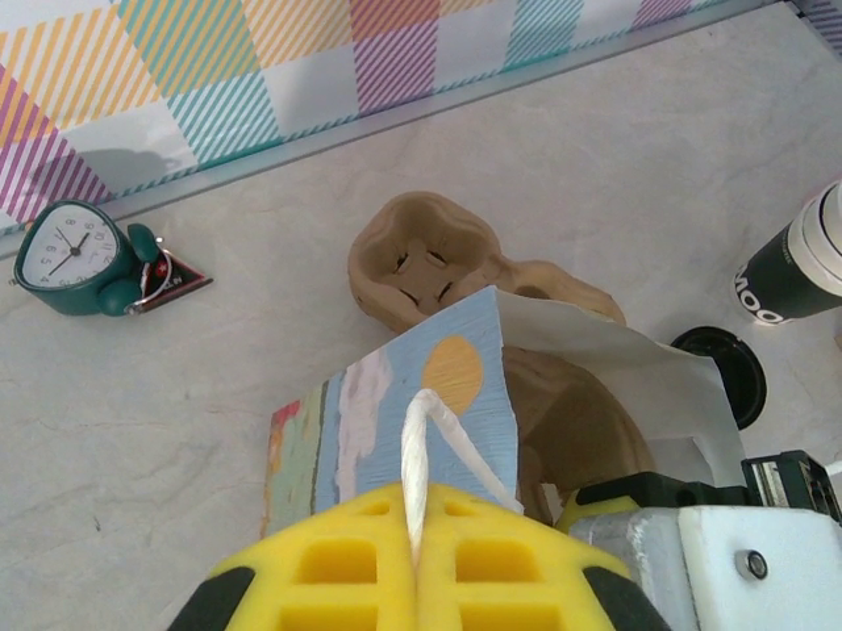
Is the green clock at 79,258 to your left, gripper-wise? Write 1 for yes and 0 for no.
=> 1
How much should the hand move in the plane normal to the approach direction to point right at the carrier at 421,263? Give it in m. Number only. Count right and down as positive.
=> 0.007, 0.080
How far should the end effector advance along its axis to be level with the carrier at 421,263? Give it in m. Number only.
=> 0.347
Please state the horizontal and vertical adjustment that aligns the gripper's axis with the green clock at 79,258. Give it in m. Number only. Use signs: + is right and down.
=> -0.270, 0.067
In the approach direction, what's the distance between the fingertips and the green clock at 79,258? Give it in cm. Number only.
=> 32.6
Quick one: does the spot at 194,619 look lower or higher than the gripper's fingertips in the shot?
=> lower
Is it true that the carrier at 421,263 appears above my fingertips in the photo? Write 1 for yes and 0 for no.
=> 1
